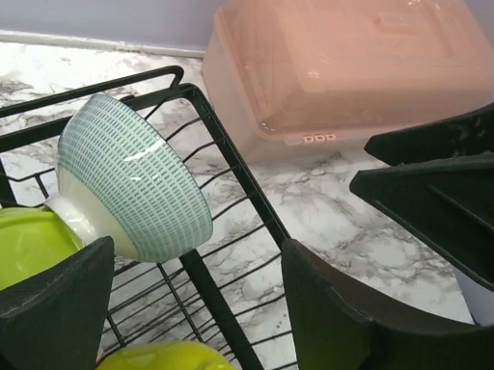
Operator: I need the width of the blue-patterned bowl.
Robot: Maybe 6.7 cm.
Operator: In the real world, how long is the blue-patterned bowl?
Robot: around 9.5 cm
